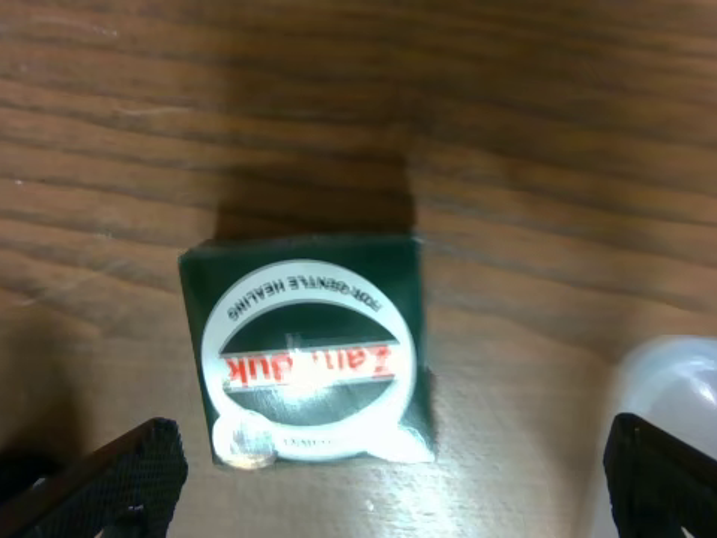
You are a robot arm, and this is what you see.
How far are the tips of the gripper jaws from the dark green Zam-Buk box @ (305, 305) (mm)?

43

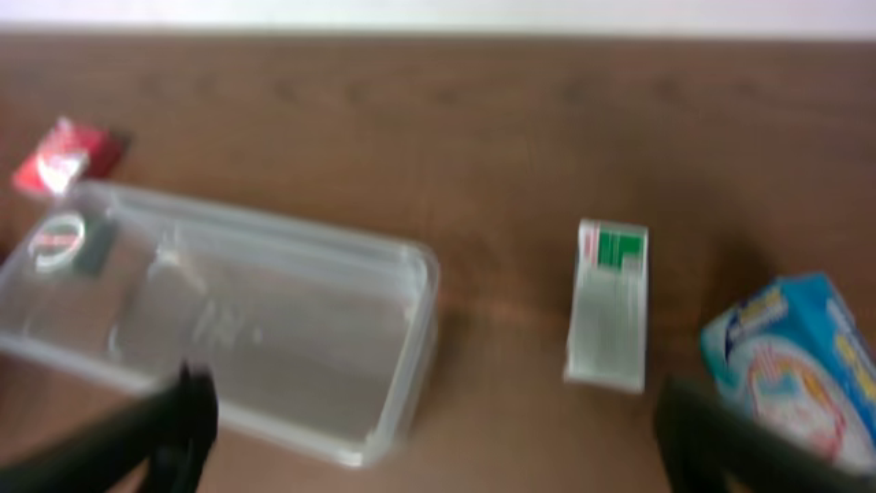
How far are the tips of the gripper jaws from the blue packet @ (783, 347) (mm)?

244

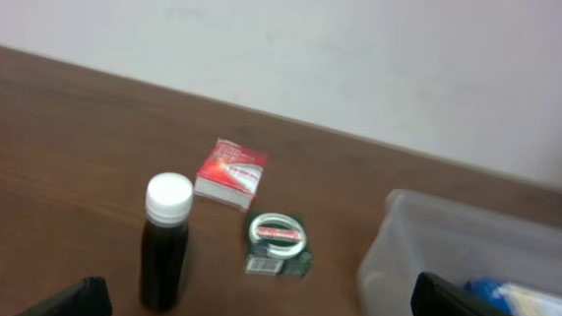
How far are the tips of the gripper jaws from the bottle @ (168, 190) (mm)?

126

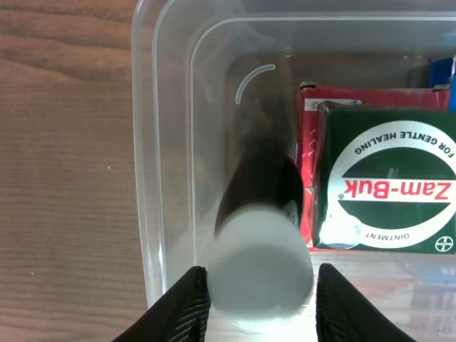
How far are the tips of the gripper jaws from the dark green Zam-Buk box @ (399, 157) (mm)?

73

